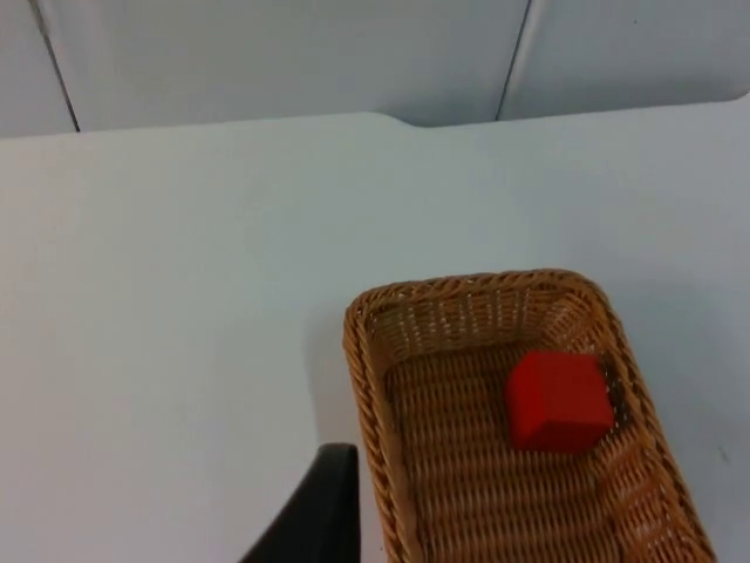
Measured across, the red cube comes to 6.8 cm.
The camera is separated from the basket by 51.7 cm.
